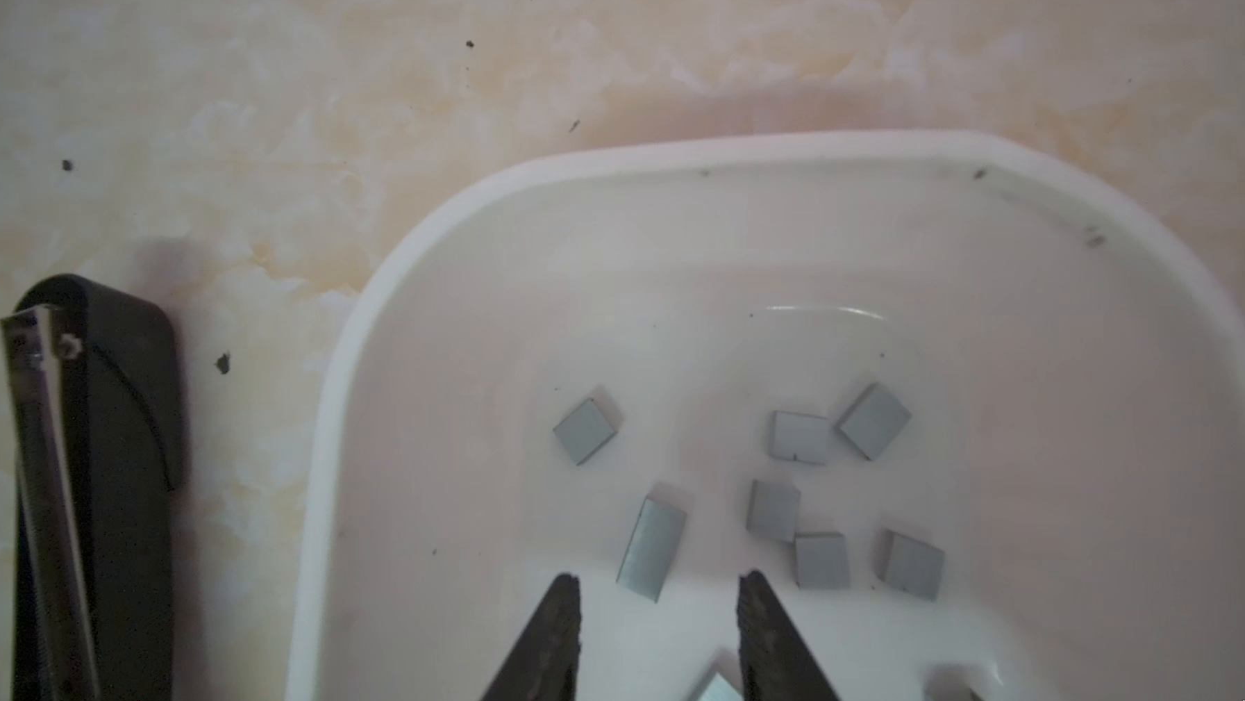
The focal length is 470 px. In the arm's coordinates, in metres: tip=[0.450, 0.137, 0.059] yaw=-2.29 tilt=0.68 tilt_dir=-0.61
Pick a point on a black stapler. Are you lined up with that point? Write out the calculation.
Black stapler: pixel (105, 414)
Going straight down, the gripper lands at: (662, 551)
Offset right in the image ~ -0.161 m
Offset up in the image ~ 0.037 m
Image right, in the arm's axes = (cos(yaw), sin(yaw)) = (cos(-2.29), sin(-2.29)) = (-0.659, -0.752)
Image up, in the arm's axes = (-sin(yaw), cos(yaw)) = (0.752, -0.659)
Move = offset right * image right + offset up * image up = -0.161 * (-0.659, -0.752) + 0.037 * (0.752, -0.659) = (0.134, 0.097) m
New position = tip + move = (0.450, 0.137) + (0.134, 0.097) = (0.584, 0.234) m
Length of the move = sqrt(0.134**2 + 0.097**2) = 0.165 m
Lined up (within 0.02 m)? 0.165 >= 0.02, so no
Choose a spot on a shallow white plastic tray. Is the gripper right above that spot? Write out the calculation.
Shallow white plastic tray: pixel (619, 310)
Going straight down, the gripper lands at: (662, 551)
Offset right in the image ~ -0.013 m
Offset up in the image ~ 0.067 m
Image right, in the arm's axes = (cos(yaw), sin(yaw)) = (cos(-2.29), sin(-2.29)) = (-0.659, -0.752)
Image up, in the arm's axes = (-sin(yaw), cos(yaw)) = (0.752, -0.659)
Move = offset right * image right + offset up * image up = -0.013 * (-0.659, -0.752) + 0.067 * (0.752, -0.659) = (0.059, -0.034) m
New position = tip + move = (0.450, 0.137) + (0.059, -0.034) = (0.509, 0.103) m
Length of the move = sqrt(0.059**2 + (-0.034)**2) = 0.068 m
Lined up (within 0.02 m)? 0.068 >= 0.02, so no
